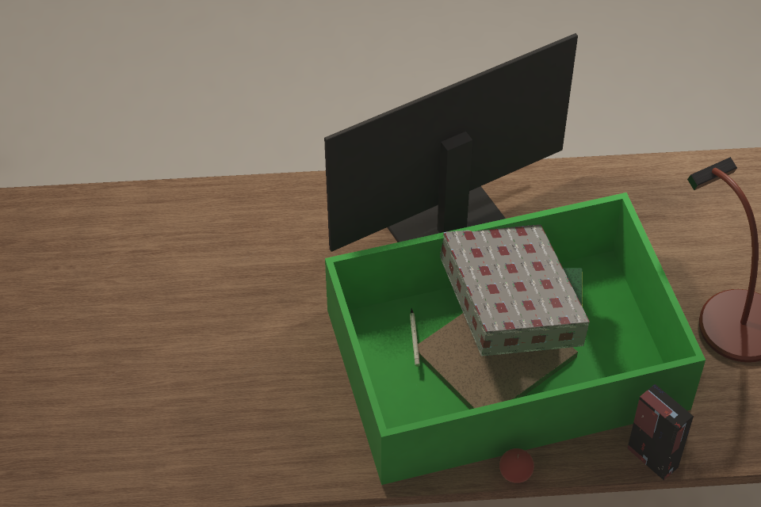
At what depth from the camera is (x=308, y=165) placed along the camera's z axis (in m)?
4.178

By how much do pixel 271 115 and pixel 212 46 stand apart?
1.015 feet

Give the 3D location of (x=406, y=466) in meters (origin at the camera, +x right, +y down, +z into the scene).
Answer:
(0.046, 0.383, 2.871)

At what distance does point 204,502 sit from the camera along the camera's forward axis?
2.878 meters

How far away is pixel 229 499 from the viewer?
113.45 inches

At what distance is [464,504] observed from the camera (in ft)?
11.748

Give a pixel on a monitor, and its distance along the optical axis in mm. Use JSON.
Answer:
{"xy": [447, 150], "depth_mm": 3010}

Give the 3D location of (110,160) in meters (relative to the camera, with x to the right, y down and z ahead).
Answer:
(-0.706, -0.244, 4.190)

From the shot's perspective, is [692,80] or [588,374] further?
[692,80]

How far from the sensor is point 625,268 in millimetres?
3154

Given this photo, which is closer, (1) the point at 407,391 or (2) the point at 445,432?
(2) the point at 445,432

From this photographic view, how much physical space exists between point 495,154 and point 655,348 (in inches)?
19.24

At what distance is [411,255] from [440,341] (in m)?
0.175

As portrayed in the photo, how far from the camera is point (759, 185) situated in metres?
3.319

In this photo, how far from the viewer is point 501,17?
450.3 cm

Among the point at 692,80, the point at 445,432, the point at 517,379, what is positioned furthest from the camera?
the point at 692,80

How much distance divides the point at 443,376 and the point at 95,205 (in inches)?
32.54

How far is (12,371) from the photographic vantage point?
3.047 meters
